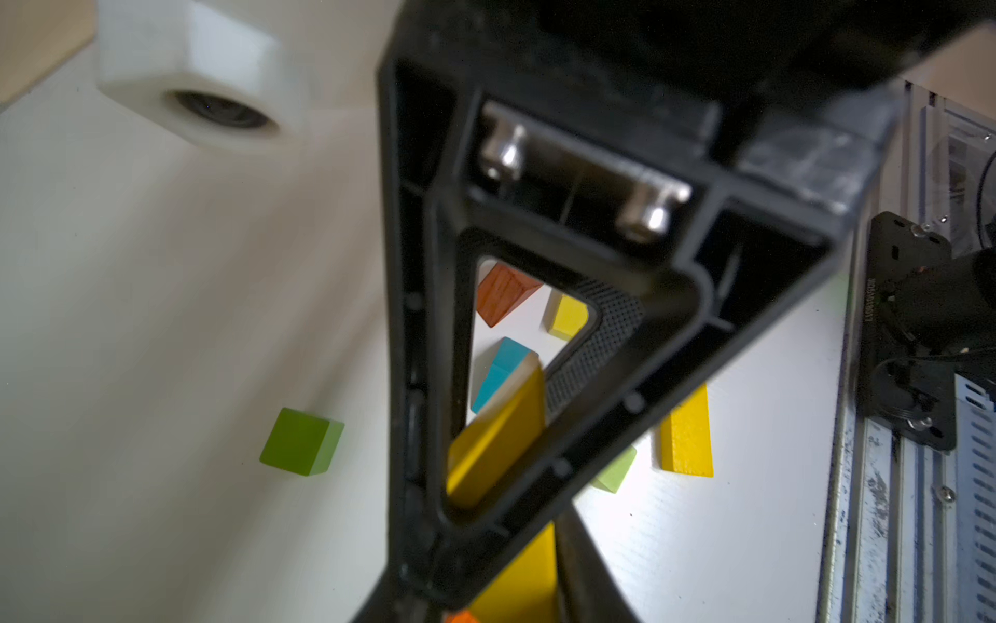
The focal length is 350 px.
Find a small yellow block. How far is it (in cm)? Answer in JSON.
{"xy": [686, 446], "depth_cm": 24.0}
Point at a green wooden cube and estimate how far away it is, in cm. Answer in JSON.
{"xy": [302, 442], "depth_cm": 20.4}
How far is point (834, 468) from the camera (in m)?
0.262
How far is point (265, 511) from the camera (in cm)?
21.6
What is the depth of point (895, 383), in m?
0.274
